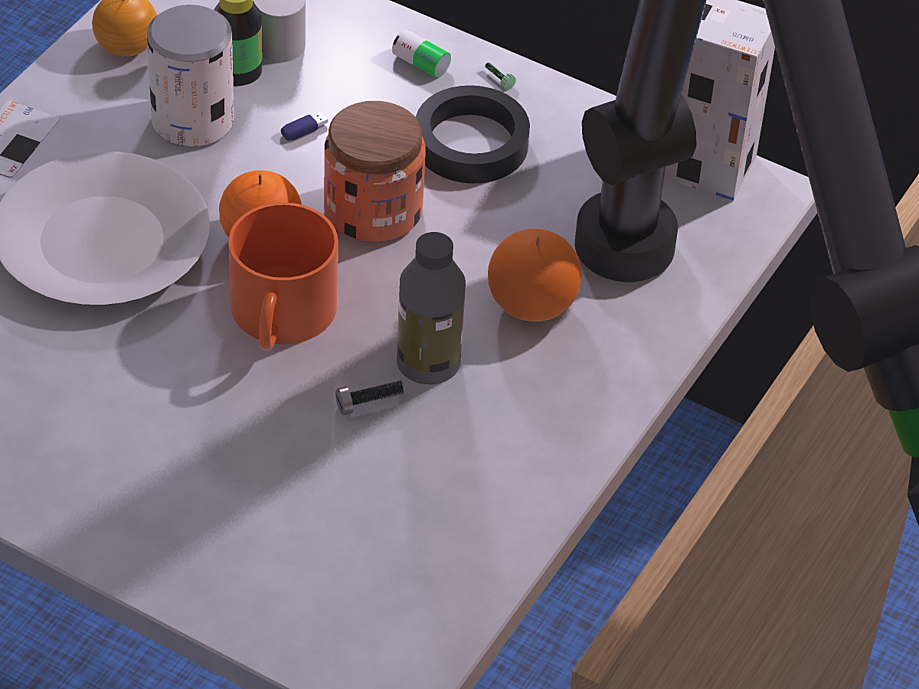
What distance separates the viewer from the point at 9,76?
11.591ft

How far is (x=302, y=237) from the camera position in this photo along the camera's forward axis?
7.554ft

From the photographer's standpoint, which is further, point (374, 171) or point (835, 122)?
point (374, 171)

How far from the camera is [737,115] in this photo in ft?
7.684

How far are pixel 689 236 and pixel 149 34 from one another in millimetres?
503

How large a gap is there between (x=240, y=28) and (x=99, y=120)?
0.151 metres

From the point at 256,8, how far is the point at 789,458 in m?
0.705

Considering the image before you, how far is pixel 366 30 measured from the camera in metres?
2.548

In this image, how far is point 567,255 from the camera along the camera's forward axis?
226.9 centimetres

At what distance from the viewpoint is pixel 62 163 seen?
2.383 meters

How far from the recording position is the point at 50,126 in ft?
8.006

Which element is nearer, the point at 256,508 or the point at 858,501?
the point at 256,508

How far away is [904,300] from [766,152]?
1096 mm

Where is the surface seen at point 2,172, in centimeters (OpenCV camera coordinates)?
(-40.3, -15.2, 239.8)

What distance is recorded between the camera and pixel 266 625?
2079 mm

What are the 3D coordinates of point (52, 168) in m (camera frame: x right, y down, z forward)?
(-0.356, -0.154, 2.379)

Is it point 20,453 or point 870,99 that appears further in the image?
point 870,99
